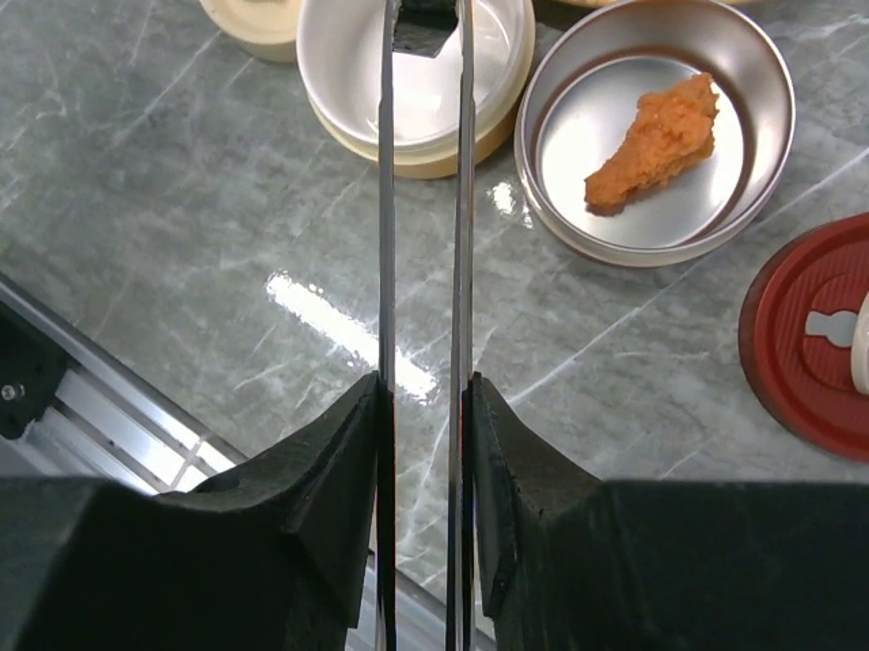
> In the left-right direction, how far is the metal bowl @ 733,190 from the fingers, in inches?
Lining my fingers up with the metal bowl @ 733,190 takes a sideways move of 5.6 inches to the right.
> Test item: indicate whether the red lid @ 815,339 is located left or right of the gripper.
To grasp the red lid @ 815,339, the jaws have to slide right.
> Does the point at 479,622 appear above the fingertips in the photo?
No.
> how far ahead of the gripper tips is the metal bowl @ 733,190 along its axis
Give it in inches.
The remaining forward travel before the fingers are even with the metal bowl @ 733,190 is 5.1 inches.
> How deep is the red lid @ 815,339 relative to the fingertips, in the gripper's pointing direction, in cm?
Moving straight along its axis, the tool tip reaches the level of the red lid @ 815,339 after 7.0 centimetres.
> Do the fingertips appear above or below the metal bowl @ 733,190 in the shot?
The fingertips appear below the metal bowl @ 733,190 in the shot.
